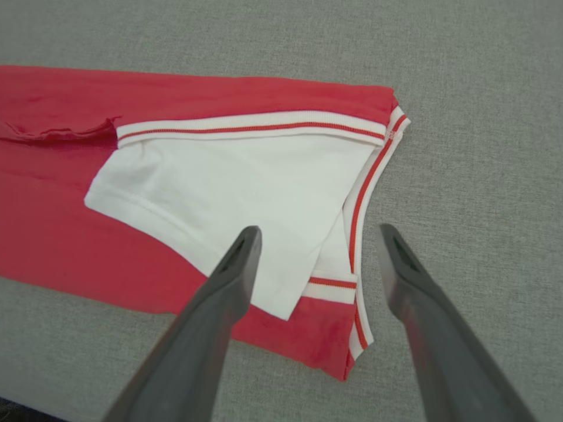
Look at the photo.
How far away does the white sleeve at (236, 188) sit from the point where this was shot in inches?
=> The distance between the camera and the white sleeve at (236, 188) comes out to 7.0 inches.
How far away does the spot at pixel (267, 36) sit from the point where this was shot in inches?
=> The distance between the camera and the spot at pixel (267, 36) comes out to 9.4 inches.
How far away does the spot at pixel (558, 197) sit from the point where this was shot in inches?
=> The distance between the camera and the spot at pixel (558, 197) comes out to 6.7 inches.
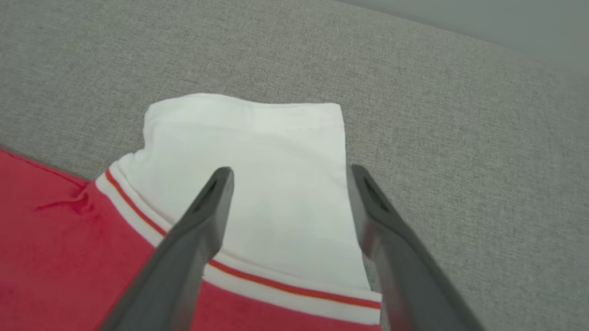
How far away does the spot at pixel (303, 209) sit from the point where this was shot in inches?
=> The distance between the camera and the spot at pixel (303, 209) comes out to 6.4 inches.
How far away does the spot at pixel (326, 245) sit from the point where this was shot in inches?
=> The distance between the camera and the spot at pixel (326, 245) comes out to 6.2 inches.
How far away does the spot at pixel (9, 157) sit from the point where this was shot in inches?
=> The distance between the camera and the spot at pixel (9, 157) comes out to 5.8 inches.
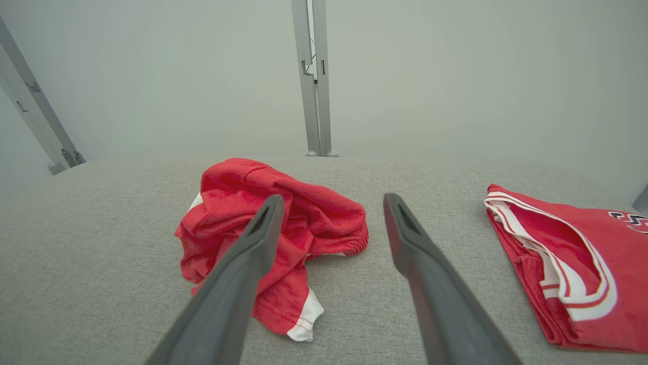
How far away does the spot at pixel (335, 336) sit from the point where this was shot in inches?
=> The distance between the camera and the spot at pixel (335, 336) comes out to 7.9 inches.
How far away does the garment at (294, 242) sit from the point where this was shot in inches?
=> The distance between the camera and the garment at (294, 242) comes out to 8.7 inches.
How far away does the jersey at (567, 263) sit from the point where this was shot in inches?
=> The distance between the camera and the jersey at (567, 263) comes out to 8.5 inches.
